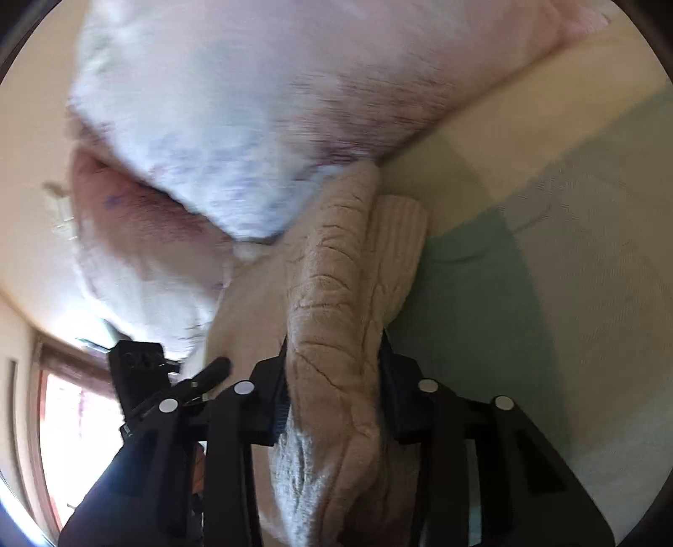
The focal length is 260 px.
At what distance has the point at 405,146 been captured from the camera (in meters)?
0.173

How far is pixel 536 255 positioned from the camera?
0.291 feet

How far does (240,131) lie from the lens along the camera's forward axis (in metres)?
0.167

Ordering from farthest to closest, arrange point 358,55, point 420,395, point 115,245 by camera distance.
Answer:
1. point 115,245
2. point 358,55
3. point 420,395

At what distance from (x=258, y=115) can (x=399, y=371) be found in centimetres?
18.1

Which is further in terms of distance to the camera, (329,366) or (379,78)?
(379,78)

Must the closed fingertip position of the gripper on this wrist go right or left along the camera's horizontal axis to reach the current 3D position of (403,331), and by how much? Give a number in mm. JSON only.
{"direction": "right", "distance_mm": 36}

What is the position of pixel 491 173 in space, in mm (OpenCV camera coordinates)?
(85, -56, 114)

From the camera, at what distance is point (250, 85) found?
132mm

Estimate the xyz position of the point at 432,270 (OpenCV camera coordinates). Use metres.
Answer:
(0.053, -0.003, 0.134)

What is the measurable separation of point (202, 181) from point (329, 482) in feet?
0.881

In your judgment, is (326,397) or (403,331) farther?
(403,331)

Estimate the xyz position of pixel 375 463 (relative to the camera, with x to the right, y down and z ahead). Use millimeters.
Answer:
(13, 62, 68)

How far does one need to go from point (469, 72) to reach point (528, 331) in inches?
6.25

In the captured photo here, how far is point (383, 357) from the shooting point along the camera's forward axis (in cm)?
9.6

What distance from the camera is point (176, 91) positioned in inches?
5.53

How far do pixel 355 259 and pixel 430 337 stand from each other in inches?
2.22

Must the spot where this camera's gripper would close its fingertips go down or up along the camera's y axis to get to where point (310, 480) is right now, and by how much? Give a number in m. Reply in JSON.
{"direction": "down", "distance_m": 0.033}

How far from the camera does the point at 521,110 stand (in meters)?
0.097

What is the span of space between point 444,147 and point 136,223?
0.376 m

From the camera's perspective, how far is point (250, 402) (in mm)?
73

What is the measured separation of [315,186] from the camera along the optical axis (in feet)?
0.727

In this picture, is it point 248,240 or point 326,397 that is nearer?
point 326,397

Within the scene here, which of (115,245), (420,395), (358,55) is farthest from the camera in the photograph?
(115,245)

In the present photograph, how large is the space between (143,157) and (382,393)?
324 millimetres

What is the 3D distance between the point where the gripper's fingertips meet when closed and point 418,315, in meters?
0.046

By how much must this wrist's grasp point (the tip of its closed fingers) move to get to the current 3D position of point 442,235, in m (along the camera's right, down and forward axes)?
(0.058, -0.059, 0.005)
